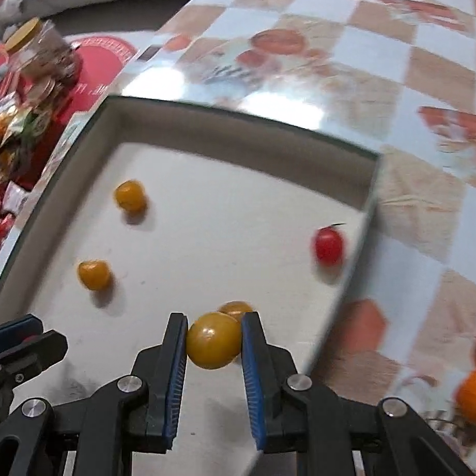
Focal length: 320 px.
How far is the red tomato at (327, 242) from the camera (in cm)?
17.2
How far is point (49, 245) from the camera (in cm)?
23.4
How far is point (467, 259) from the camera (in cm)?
14.9
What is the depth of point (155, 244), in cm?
20.8
